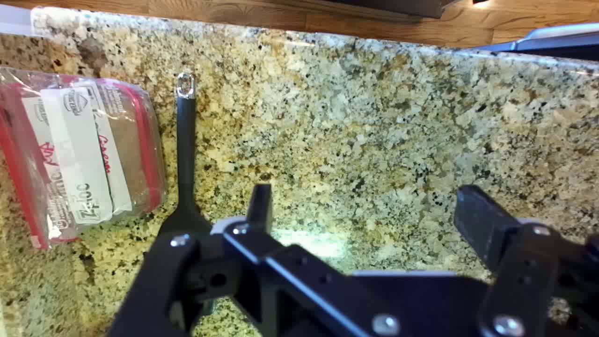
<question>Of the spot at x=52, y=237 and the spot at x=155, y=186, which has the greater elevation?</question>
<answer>spot at x=52, y=237</answer>
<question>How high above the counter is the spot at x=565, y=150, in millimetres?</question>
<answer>0</answer>
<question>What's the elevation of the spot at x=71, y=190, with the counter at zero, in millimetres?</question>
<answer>87</answer>
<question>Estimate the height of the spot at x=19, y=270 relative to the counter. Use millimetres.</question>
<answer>88</answer>
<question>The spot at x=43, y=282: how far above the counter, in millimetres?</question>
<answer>56</answer>
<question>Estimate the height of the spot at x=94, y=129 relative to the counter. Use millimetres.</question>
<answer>74</answer>
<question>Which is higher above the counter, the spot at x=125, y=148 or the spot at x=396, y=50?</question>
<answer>spot at x=125, y=148</answer>
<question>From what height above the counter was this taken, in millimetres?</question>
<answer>439</answer>
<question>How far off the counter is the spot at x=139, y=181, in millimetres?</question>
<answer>46</answer>
